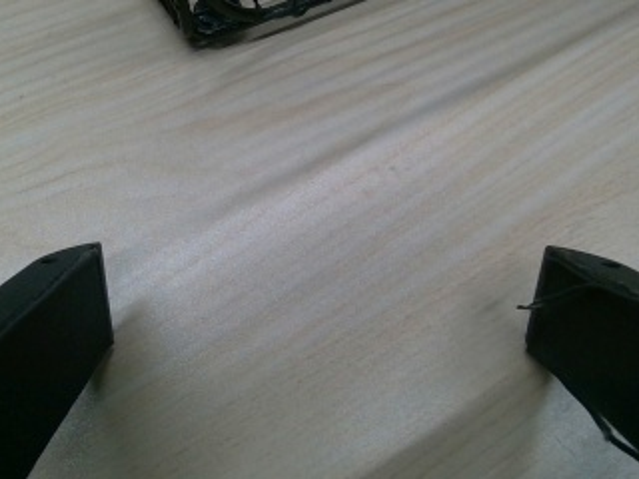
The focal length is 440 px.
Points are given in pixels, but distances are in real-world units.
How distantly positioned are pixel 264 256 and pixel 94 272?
0.042 meters

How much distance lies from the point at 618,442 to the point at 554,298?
4.2cm

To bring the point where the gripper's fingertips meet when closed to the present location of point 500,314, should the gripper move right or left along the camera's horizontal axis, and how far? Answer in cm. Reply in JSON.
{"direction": "right", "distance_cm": 4.4}

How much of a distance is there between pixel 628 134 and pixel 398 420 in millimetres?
107

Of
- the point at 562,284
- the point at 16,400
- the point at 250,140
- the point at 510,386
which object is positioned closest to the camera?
the point at 16,400

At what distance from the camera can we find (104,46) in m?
0.137

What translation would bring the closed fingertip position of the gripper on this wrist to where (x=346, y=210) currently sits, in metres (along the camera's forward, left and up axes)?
(0.003, -0.008, 0.015)

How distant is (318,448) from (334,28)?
127mm

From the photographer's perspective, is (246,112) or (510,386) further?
(246,112)

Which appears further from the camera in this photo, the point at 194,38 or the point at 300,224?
the point at 194,38

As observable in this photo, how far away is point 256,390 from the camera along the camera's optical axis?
96 mm

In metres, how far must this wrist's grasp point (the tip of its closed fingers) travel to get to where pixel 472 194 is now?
0.047

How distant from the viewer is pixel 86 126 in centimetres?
12.3

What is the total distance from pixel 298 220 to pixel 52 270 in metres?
0.060

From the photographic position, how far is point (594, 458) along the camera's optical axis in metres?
0.095

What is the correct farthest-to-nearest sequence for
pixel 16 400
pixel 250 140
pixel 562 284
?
1. pixel 250 140
2. pixel 562 284
3. pixel 16 400

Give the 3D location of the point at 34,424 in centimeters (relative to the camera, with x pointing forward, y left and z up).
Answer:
(6.2, 4.3, -2.8)

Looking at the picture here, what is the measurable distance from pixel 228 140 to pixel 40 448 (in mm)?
88

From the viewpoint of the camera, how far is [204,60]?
0.137m

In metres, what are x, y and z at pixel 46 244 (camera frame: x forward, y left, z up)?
(0.106, 0.071, -0.001)

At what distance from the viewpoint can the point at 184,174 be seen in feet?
0.387

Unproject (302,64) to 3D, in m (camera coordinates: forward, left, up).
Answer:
(0.138, 0.006, 0.056)

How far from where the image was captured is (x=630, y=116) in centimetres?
13.6

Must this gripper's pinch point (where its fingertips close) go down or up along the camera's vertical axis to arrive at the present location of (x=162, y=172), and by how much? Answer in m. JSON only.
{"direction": "up", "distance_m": 0.026}

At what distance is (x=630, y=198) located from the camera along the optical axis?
12.4 cm

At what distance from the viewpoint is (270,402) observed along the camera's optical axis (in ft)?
0.311

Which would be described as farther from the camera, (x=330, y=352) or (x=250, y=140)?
(x=250, y=140)
